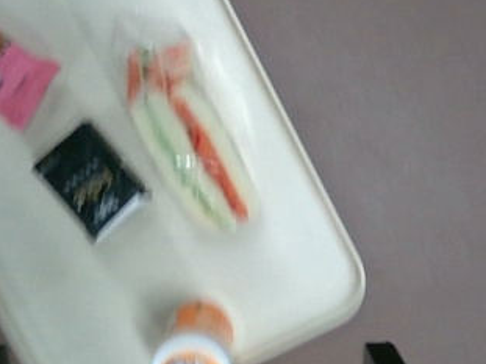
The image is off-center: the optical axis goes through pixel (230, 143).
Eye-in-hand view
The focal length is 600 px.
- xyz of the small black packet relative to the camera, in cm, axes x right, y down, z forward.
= (-10.3, 2.1, 43.4)
